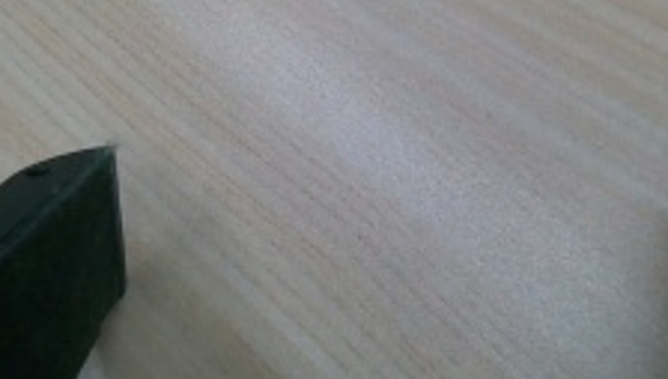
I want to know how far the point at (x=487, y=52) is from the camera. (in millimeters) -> 115 millimeters
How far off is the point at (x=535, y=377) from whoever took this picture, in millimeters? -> 95 millimeters
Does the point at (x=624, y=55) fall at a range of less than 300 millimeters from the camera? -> Yep
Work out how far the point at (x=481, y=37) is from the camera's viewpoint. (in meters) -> 0.117 meters
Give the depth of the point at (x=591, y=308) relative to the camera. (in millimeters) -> 98 millimeters
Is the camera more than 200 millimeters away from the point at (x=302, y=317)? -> Nope
